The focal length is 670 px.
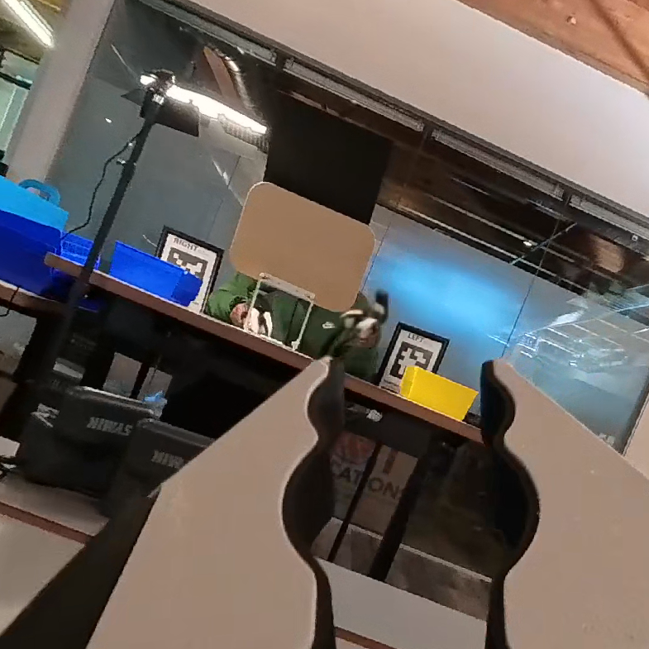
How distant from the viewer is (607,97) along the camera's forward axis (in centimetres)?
398.9

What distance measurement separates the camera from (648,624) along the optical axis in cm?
6.7

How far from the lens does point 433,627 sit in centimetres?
56.0

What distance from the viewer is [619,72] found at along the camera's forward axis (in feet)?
12.841

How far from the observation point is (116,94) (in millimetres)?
4231

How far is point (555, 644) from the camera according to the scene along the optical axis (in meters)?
0.066

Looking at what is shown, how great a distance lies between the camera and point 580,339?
12.991 feet

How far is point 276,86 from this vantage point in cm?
422.7

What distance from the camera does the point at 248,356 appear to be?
6.050 feet
